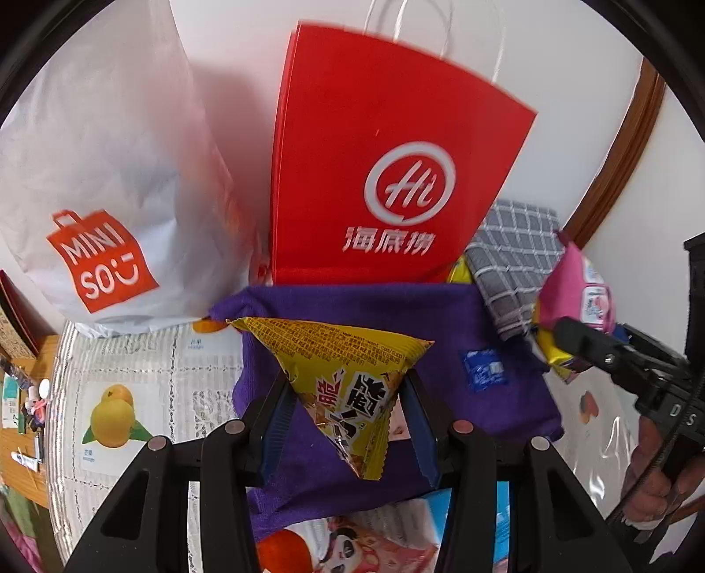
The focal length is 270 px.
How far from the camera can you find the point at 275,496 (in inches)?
5.88

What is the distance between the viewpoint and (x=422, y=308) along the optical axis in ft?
1.06

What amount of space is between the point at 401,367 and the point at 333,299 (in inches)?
7.44

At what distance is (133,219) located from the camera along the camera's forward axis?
0.13 m

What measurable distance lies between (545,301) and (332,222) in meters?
0.18

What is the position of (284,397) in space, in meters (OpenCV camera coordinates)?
(-0.023, 0.034, 0.095)

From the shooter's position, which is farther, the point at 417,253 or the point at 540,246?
the point at 540,246

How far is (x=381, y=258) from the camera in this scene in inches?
11.05

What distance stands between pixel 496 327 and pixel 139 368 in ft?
1.34

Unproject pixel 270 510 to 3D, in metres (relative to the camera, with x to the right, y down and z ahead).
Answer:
(-0.052, 0.138, 0.140)

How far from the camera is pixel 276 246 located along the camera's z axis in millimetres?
240

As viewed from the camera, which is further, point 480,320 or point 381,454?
point 480,320

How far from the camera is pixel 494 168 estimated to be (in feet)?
0.69

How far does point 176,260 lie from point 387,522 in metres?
0.28

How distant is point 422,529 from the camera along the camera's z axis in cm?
14.5

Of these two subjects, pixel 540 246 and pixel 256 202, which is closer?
pixel 256 202

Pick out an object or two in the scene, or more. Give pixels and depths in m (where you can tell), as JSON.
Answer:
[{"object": "red paper bag", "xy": [388, 168], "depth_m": 0.194}, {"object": "white minisou bag", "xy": [102, 185]}, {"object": "yellow snack packet", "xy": [339, 375], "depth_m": 0.097}, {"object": "purple cloth", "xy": [445, 335], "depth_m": 0.313}]

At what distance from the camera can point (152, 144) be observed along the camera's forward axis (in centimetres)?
10.4
